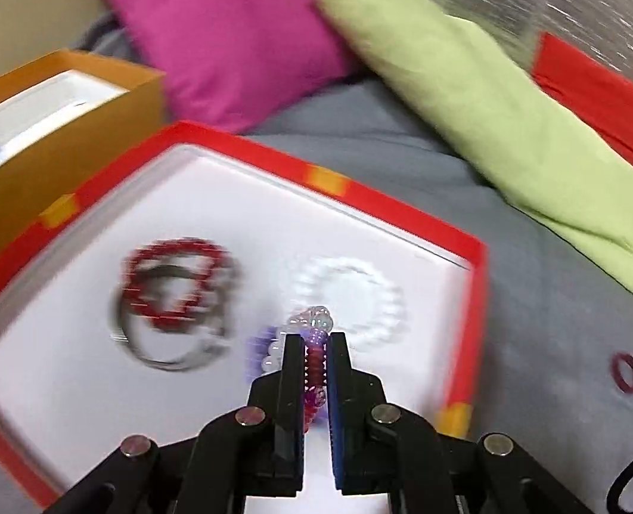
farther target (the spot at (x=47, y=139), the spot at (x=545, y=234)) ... The spot at (x=545, y=234).
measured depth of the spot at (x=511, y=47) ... 29 inches.
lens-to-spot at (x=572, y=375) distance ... 9 inches.
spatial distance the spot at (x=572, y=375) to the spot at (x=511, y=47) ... 34 inches.
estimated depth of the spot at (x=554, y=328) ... 10 inches.
